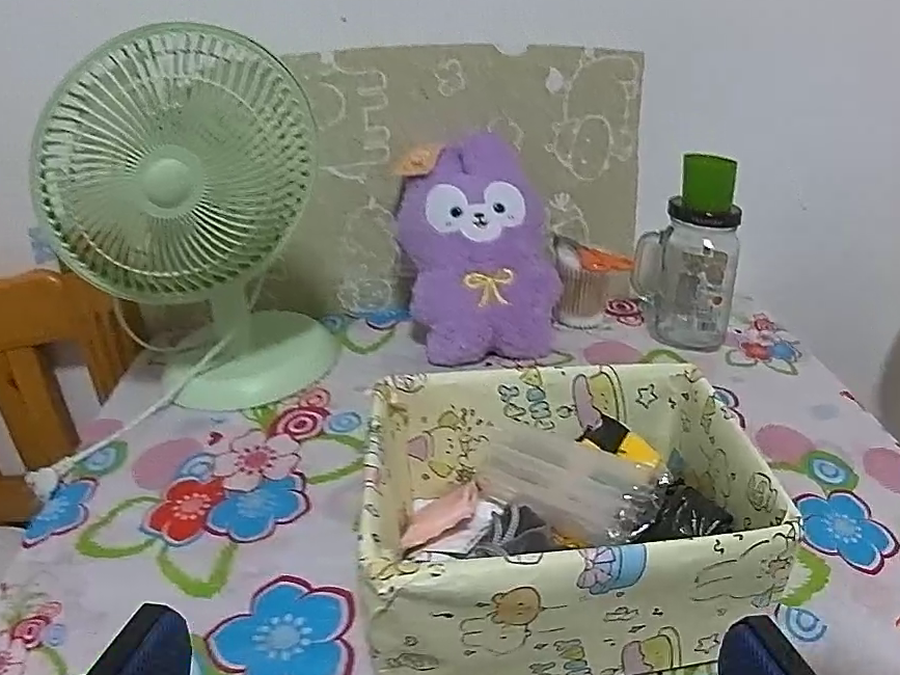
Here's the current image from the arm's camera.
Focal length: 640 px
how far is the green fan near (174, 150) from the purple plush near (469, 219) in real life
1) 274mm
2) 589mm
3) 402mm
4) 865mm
1) 274mm
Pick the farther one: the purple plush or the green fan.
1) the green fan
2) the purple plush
2) the purple plush
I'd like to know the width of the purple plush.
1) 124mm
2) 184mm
1) 124mm
